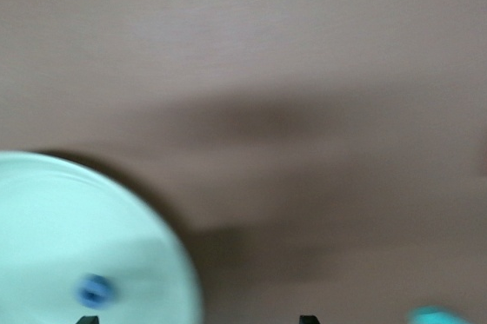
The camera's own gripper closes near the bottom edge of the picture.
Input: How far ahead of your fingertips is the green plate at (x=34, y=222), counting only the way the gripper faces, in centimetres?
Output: It's 6.7 centimetres.
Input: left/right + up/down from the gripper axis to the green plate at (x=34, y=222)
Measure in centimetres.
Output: Move 11.7 centimetres left and 3.8 centimetres up.
